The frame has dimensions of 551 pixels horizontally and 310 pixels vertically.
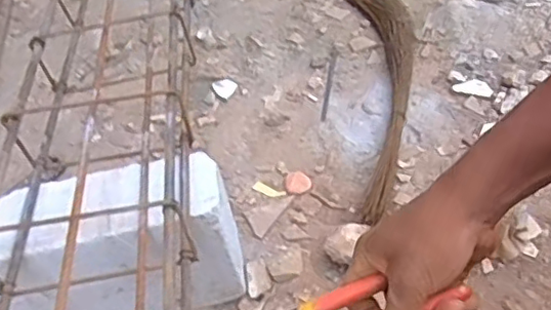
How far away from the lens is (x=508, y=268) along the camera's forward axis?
76.8cm

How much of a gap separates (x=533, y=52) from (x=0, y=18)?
113.8 centimetres

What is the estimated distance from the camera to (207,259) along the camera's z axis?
2.453 feet

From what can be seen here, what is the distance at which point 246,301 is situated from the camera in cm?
81.0

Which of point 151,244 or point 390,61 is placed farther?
point 390,61

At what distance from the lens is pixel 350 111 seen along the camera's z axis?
101.9cm

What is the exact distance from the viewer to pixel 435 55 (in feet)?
3.557

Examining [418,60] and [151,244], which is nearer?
[151,244]

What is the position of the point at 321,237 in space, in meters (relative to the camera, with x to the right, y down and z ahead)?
(0.069, 0.117, 0.857)

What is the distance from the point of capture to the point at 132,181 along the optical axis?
28.43 inches

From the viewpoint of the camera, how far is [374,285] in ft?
1.440

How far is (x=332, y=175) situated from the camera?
3.085 ft

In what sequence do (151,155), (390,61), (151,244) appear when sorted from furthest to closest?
(390,61) > (151,155) > (151,244)

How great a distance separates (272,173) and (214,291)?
0.757 ft

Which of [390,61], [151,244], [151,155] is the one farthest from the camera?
[390,61]

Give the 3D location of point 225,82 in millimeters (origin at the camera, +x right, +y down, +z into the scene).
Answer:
(-86, -136, 1134)

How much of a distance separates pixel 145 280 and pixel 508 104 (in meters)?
0.656

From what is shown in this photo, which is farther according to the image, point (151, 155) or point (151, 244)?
point (151, 155)

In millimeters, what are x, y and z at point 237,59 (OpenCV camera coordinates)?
(-69, -189, 1184)

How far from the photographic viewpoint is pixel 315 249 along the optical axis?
0.831 m

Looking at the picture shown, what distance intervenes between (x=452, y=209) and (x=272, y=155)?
604 mm

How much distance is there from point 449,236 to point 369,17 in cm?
85.1

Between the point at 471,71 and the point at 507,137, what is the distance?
26.96 inches
